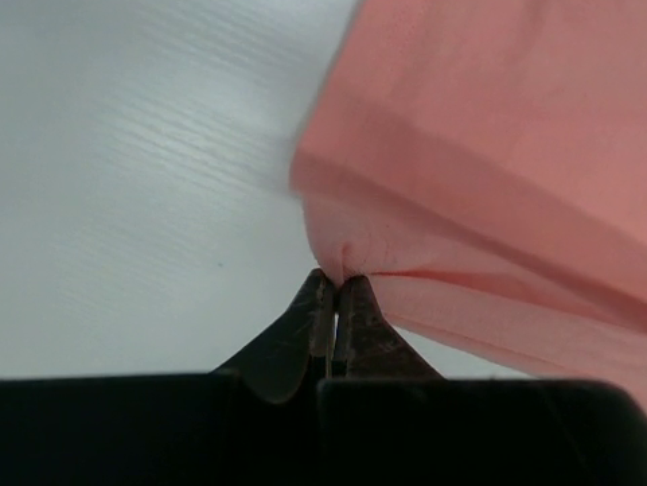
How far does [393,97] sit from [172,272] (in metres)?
0.133

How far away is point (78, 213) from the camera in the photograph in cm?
24.9

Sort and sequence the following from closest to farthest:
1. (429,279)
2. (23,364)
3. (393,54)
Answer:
(393,54)
(429,279)
(23,364)

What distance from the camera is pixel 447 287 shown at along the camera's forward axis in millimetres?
258

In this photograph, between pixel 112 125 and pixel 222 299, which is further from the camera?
pixel 222 299

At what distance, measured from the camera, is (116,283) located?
0.863ft

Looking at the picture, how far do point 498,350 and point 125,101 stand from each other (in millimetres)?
214

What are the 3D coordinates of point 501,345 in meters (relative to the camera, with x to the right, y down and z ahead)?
(0.092, 0.053, 0.269)

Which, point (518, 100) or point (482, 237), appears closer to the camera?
point (518, 100)

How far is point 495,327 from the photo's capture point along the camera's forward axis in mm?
265

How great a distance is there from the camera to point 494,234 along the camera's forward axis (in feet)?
0.805

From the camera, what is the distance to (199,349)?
0.277 meters

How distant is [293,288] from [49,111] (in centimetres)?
13.3

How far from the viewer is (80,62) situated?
222 millimetres

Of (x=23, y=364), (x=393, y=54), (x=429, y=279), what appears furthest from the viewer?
(x=23, y=364)

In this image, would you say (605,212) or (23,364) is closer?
(605,212)

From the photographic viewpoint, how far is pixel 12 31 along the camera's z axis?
218 mm

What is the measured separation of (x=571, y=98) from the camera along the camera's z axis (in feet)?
0.713

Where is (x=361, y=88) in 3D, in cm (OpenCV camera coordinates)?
(1.6, -6.6, 22.1)

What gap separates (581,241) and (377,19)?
5.56 inches

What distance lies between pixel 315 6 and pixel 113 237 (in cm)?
13.9

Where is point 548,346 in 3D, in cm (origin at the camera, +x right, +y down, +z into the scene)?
(11.8, 5.4, 26.9)
